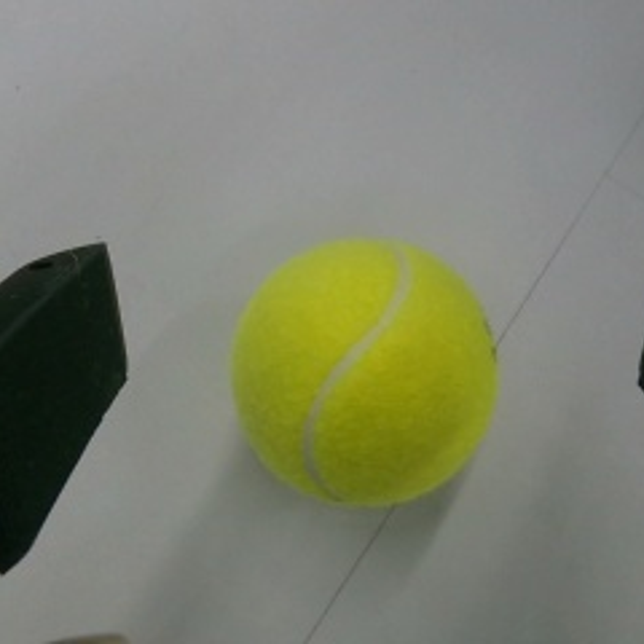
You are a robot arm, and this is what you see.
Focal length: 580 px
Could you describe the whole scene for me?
A bright yellow-green tennis ball with a pale curved seam sits on a light grey surface crossed by a thin diagonal line. A dark gripper finger reaches in from the left, and a small bit of another dark shape shows at the right edge. Part of a pale object peeks in at the bottom left.

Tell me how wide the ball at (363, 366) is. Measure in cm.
Maybe 6.1cm.

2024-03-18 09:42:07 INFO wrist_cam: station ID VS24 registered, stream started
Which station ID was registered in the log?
Station ID VS24

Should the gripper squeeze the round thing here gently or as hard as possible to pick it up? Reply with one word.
Gently

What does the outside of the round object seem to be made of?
It seems to be covered in fuzzy felt.

